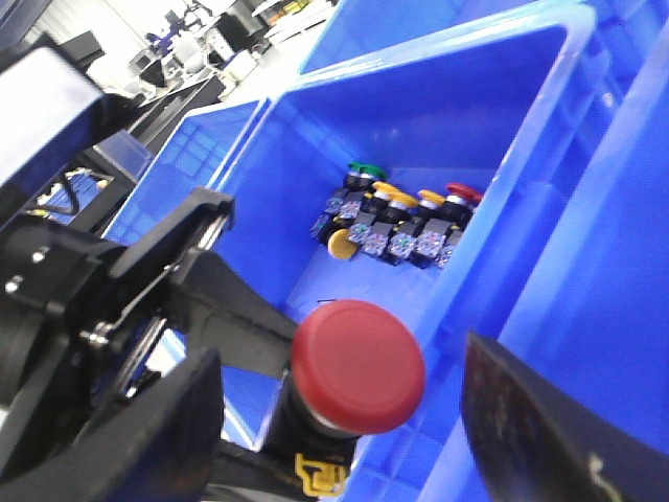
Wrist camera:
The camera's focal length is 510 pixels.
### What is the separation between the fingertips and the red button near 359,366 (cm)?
3.0 centimeters

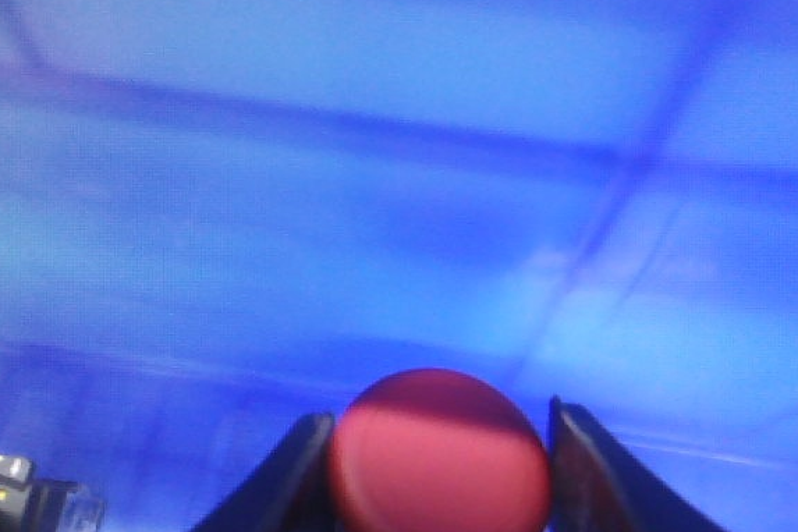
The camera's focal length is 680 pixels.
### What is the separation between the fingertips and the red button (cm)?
1.8 centimeters

